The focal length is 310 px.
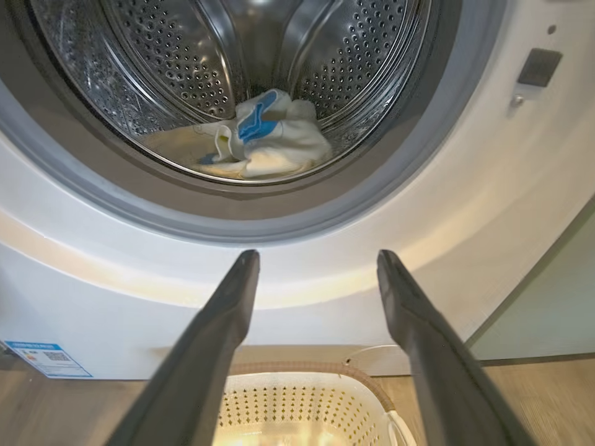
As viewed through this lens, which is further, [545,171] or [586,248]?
[586,248]

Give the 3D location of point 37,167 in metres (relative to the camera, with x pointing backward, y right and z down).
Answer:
(-0.227, -0.189, -0.040)

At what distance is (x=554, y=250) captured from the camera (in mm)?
272

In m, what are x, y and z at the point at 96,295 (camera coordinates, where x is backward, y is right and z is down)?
(-0.312, -0.198, 0.072)

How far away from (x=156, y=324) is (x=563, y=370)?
69.4 cm

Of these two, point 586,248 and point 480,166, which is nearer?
point 480,166

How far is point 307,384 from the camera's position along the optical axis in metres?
0.386

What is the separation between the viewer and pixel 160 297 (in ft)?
1.041

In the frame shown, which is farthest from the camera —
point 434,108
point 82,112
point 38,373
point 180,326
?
point 38,373

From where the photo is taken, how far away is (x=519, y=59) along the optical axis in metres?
0.172

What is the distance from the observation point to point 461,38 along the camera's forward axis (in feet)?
0.543

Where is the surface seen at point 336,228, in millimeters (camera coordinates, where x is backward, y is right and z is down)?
(-276, 36, 5)

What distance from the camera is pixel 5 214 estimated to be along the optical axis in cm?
25.3

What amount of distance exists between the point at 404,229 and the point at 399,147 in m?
0.084

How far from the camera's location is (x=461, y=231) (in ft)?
0.841

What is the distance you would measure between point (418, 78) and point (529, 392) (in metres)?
0.578

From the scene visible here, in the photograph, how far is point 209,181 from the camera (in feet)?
1.065

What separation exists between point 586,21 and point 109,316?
0.470 meters

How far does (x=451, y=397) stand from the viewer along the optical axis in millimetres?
57

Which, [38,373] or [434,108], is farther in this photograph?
[38,373]

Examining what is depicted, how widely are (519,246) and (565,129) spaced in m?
0.118

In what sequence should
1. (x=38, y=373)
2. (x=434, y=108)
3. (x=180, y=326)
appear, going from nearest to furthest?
(x=434, y=108), (x=180, y=326), (x=38, y=373)

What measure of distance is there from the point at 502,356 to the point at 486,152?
0.378m
